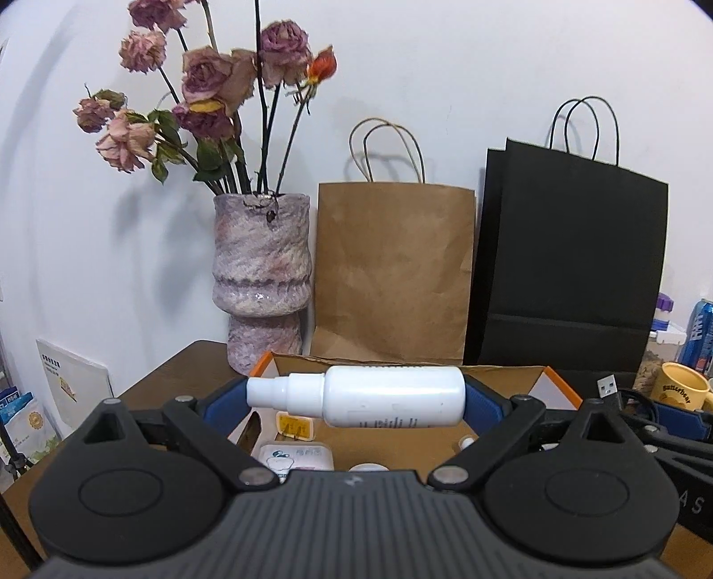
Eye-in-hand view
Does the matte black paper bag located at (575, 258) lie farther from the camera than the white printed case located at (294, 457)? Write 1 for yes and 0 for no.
1
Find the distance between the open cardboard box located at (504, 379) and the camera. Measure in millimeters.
353 millimeters
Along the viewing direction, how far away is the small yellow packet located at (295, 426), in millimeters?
310 millimeters
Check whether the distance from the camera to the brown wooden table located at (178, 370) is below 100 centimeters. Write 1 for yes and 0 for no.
1
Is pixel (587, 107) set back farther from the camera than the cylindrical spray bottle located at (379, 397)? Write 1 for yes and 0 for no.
1
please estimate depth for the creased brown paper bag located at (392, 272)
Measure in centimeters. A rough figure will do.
41 centimeters
